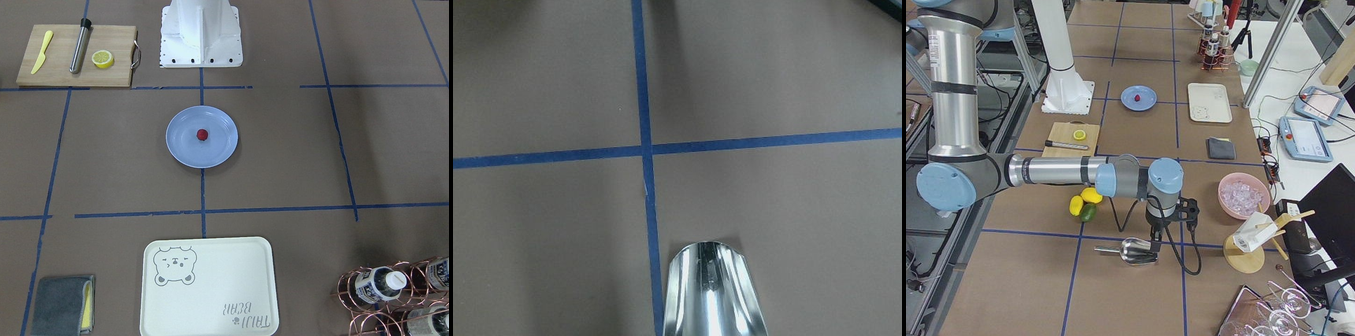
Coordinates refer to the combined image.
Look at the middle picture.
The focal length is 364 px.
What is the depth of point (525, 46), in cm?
34.7
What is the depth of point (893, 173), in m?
0.372
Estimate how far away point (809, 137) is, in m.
0.367
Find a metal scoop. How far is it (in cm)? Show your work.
Pixel: (713, 318)
Endpoints: (664, 307), (759, 307)
Size in pixels = 759 - 664 = 95 px
Actual size ≈ 9.1 cm
Depth = focal length * actual size / size in pixels = 364 * 9.1 / 95 = 34.9 cm
